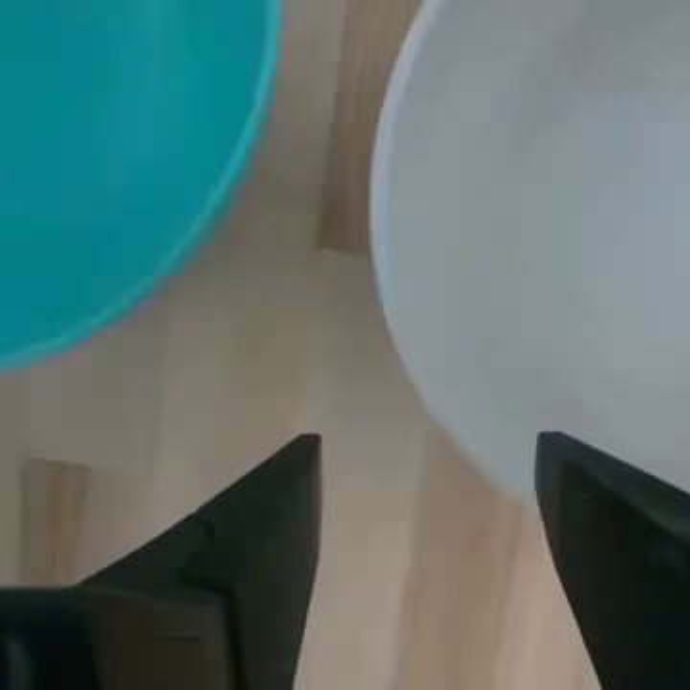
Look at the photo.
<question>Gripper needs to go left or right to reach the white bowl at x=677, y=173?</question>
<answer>The answer is right.</answer>
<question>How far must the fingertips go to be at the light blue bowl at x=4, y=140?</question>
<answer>About 16.8 cm.</answer>
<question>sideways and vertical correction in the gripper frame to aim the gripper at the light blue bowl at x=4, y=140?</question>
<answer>It's 12.3 cm to the left and 4.9 cm up in the gripper's frame.</answer>
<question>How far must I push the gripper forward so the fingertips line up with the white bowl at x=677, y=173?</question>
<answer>10.5 cm ahead.</answer>
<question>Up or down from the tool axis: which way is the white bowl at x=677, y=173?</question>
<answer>For pointing at the white bowl at x=677, y=173, the required vertical shift in gripper coordinates is up.</answer>
